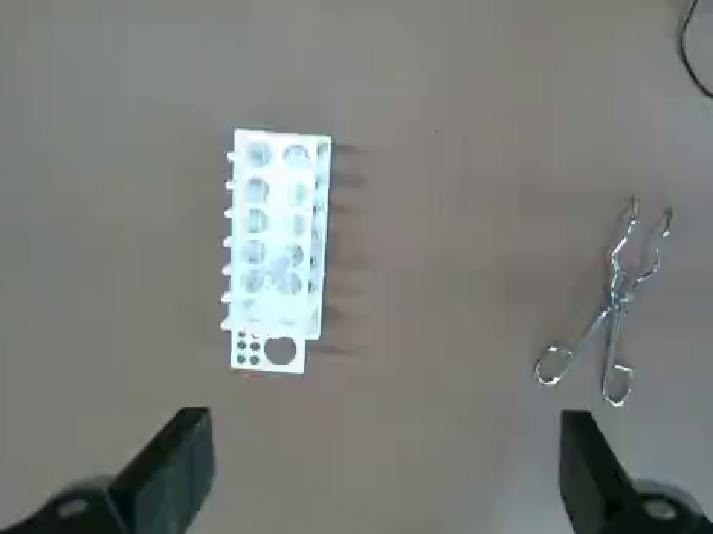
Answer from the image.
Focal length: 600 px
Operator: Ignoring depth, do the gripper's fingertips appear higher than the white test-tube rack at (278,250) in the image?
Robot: No.
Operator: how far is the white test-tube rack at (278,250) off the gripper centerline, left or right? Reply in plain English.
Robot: The left/right gap between the gripper fingers and the white test-tube rack measures 129 millimetres left.
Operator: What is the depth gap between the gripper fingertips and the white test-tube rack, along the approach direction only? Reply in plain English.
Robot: The fingertips would draw even with the white test-tube rack after a forward move of 382 millimetres.
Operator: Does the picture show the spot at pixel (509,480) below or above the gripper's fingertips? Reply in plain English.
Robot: In the picture, the spot at pixel (509,480) is below the gripper's fingertips.
